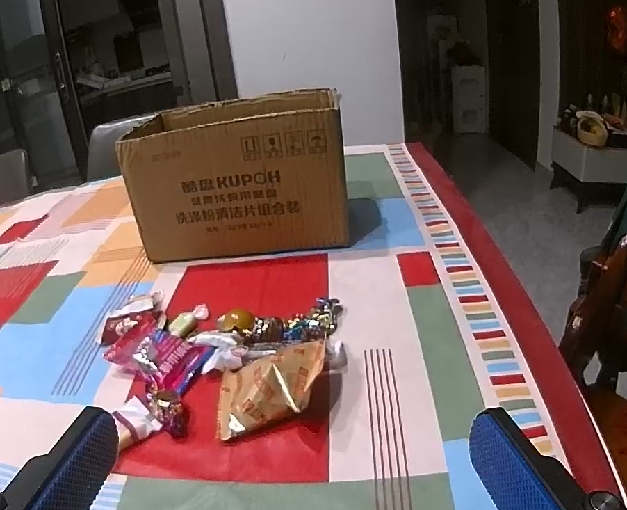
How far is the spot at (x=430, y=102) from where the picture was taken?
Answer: 11.7ft.
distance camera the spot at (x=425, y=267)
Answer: 1.4ft.
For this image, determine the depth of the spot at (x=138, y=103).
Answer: 11.0ft.
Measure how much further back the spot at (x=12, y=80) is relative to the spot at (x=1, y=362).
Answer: 3.8ft.
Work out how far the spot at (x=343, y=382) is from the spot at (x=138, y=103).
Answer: 12.2ft.
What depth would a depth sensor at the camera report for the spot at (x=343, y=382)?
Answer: 1.0ft.
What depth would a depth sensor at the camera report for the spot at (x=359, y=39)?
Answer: 4.6ft.
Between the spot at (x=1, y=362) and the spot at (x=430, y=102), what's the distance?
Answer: 12.5ft.
